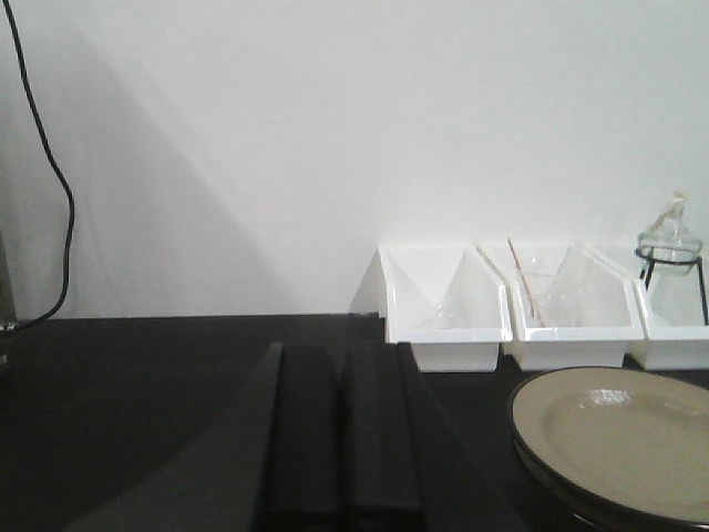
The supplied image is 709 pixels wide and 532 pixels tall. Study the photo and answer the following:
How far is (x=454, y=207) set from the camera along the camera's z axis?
0.880 meters

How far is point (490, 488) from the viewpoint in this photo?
77 mm

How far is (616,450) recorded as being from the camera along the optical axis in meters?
0.487

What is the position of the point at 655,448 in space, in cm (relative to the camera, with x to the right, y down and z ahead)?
(28.0, 18.2, 48.9)

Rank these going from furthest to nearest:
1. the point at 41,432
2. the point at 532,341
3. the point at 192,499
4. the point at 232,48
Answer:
the point at 232,48 → the point at 532,341 → the point at 41,432 → the point at 192,499

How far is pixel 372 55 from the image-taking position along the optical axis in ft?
2.685

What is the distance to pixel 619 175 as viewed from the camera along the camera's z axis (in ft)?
2.833

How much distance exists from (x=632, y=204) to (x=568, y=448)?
1.735ft

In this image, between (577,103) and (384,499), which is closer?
(384,499)

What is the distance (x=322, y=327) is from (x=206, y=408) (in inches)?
10.20

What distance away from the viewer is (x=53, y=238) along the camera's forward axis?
35.42 inches

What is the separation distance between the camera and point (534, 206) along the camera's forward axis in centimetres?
87.9

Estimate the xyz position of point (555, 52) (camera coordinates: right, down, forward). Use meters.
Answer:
(0.318, -0.282, 0.814)

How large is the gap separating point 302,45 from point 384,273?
0.359 m

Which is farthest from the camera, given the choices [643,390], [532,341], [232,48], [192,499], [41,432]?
[232,48]

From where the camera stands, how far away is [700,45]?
80.9cm

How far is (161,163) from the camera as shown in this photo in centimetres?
86.6

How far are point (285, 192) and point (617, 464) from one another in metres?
0.586

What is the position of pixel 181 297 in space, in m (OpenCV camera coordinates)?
(-0.268, 0.092, 0.925)

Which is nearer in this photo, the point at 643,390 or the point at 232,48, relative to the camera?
the point at 643,390

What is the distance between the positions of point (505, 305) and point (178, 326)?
20.25 inches

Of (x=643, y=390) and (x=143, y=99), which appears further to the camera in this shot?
(x=143, y=99)

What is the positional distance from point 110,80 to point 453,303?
632 millimetres
